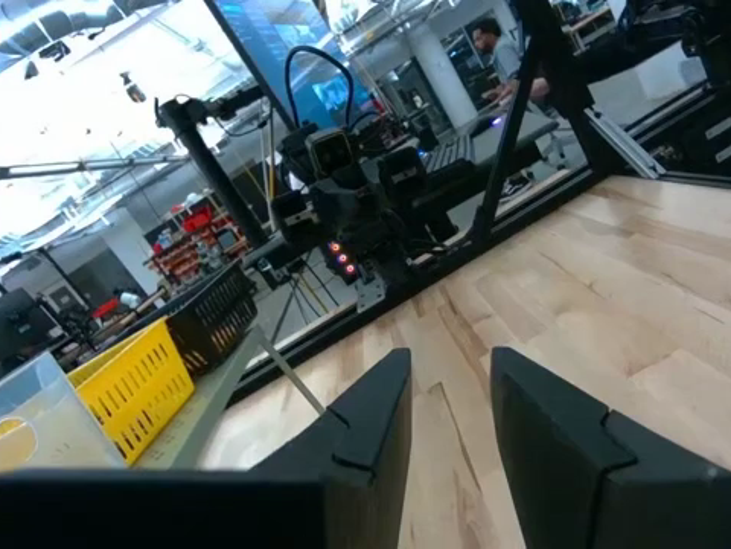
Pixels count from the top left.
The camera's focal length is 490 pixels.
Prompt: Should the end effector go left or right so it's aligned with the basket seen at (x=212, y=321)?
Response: The answer is left.

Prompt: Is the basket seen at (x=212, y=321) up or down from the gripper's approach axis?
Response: Go down.

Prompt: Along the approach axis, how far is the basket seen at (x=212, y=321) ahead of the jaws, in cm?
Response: I'd say 26.7 centimeters.

